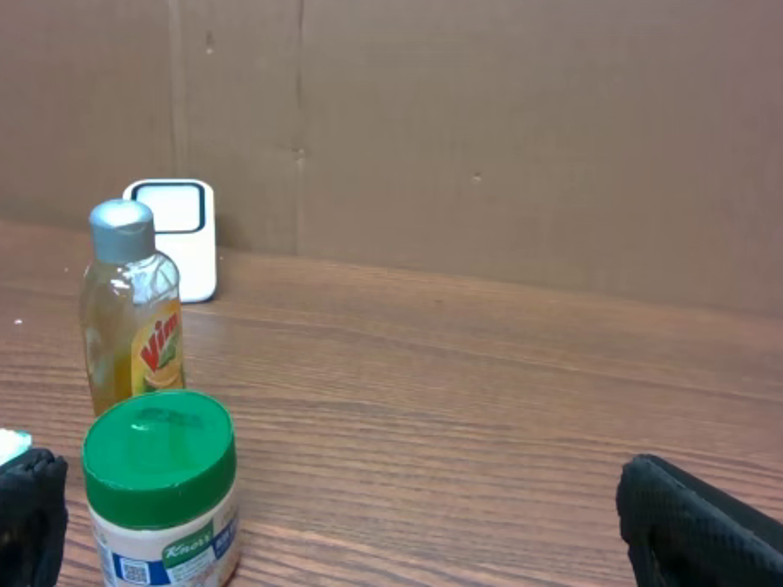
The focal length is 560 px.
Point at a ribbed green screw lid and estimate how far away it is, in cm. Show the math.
Position in the image: (161, 439)
Opposite edges: (83, 468), (234, 451)
Apparent span = √((234 - 83)² + (468 - 451)²) = 152 px
Actual span ≈ 6.2 cm
Distance = focal length × actual span / apparent span = 560 × 6.2 / 152 = 22.8 cm
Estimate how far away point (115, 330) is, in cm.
28.5
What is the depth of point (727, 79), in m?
0.50
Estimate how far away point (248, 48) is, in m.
0.57
